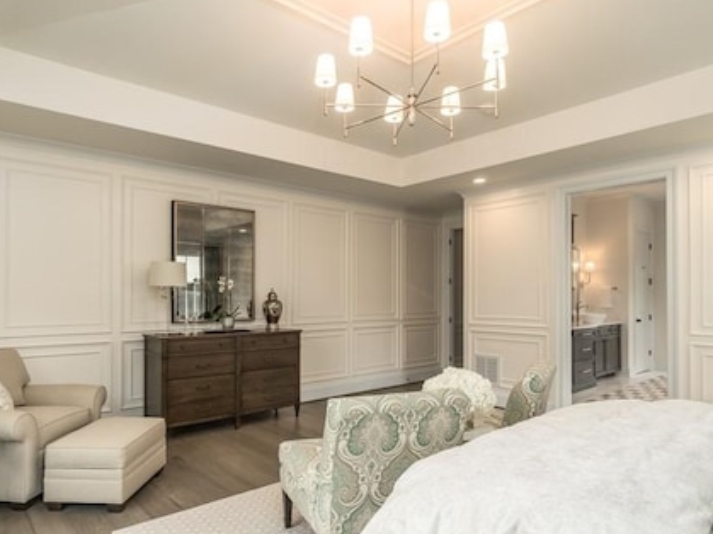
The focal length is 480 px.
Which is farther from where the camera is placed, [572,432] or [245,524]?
[245,524]

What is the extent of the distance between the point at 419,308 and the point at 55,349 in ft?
15.5

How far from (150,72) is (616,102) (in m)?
3.60

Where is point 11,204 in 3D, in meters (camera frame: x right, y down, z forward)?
(-2.80, -0.50, 3.75)

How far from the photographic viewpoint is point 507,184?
5.55m

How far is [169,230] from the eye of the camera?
4630 millimetres

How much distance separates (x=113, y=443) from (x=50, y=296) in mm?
1828

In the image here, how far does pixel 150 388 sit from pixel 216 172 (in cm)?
226

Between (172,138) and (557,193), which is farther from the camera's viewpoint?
(557,193)

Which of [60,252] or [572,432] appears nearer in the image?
[572,432]

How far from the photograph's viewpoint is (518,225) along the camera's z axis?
547 cm

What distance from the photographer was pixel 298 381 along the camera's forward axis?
16.3 feet

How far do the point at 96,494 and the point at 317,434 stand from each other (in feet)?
6.95

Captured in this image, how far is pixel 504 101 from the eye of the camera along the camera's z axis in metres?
4.11

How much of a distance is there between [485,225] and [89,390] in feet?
14.6

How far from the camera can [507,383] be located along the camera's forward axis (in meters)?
5.44

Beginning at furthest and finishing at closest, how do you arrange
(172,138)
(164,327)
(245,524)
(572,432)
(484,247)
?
1. (484,247)
2. (164,327)
3. (172,138)
4. (245,524)
5. (572,432)

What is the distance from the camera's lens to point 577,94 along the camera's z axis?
3.98 m

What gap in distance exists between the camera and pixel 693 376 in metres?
4.21

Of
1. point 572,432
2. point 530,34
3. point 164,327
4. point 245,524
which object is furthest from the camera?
point 164,327

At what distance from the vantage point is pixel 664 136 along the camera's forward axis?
404 centimetres

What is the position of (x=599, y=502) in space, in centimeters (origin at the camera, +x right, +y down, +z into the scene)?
(64, 63, 128)

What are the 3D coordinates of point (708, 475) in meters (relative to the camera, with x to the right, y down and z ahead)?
(1.05, 0.63, 1.46)
